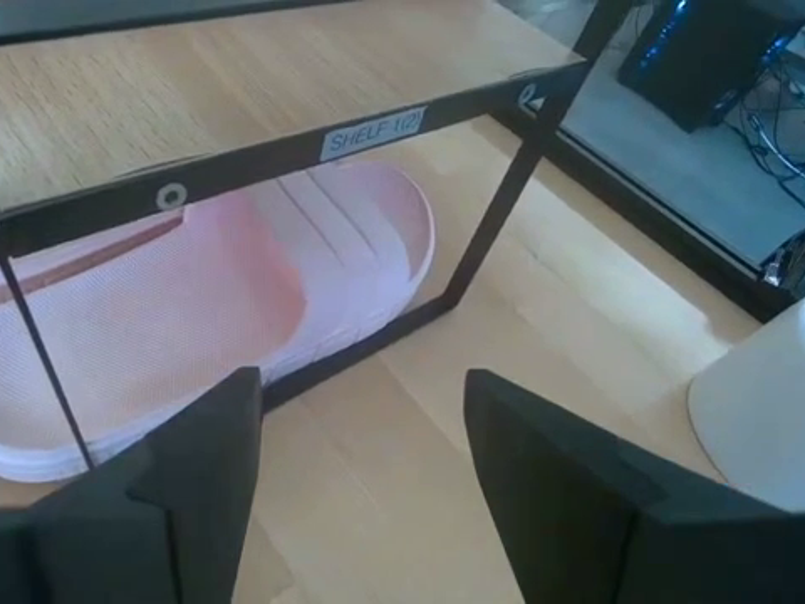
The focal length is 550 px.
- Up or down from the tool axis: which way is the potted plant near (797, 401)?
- down
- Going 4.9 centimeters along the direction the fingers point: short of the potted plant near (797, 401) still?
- yes
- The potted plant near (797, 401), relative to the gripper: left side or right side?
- right
